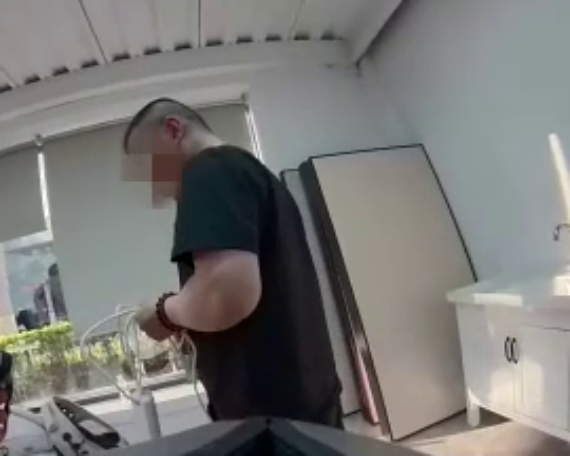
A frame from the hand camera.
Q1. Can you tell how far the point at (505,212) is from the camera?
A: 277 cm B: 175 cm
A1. B

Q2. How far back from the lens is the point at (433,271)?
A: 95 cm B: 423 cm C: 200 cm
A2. C

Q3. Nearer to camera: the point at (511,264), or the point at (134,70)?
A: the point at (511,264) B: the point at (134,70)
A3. A

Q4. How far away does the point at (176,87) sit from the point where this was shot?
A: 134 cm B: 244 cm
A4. B

